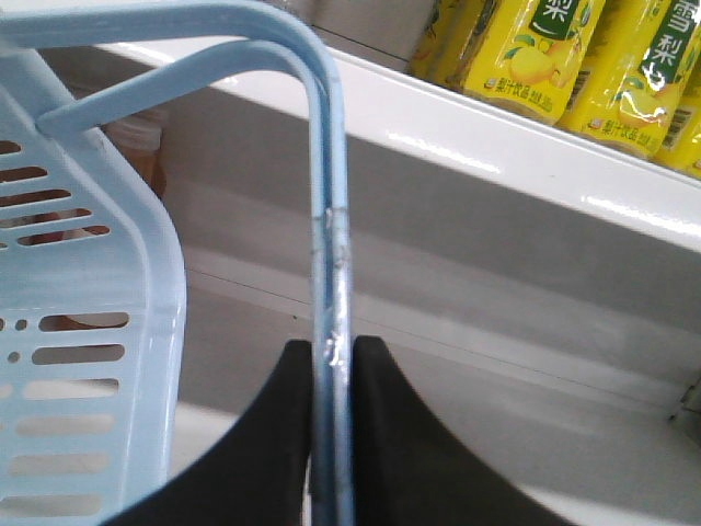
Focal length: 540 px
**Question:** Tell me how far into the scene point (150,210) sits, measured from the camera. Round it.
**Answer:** 22 centimeters

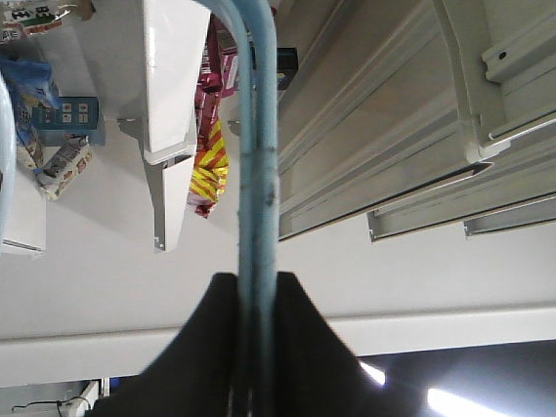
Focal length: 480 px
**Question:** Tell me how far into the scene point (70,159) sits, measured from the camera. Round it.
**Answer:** 105 centimeters

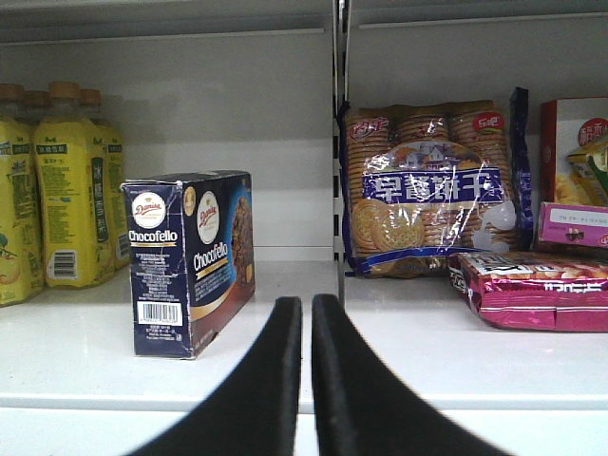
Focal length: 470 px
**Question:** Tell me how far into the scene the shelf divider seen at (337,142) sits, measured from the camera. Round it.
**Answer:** 58 centimeters

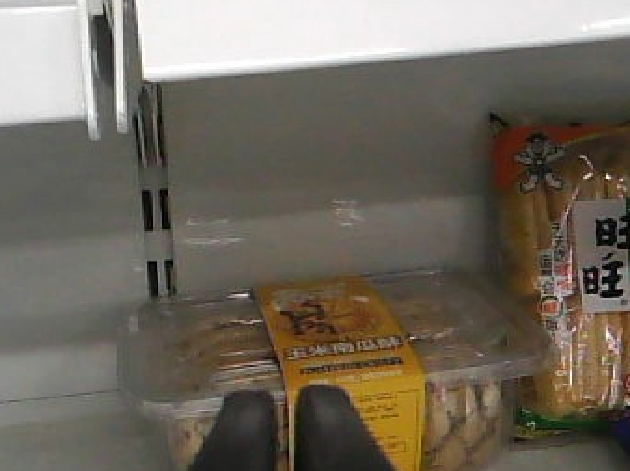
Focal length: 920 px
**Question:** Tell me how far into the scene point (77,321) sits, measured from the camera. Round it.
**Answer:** 61 centimeters

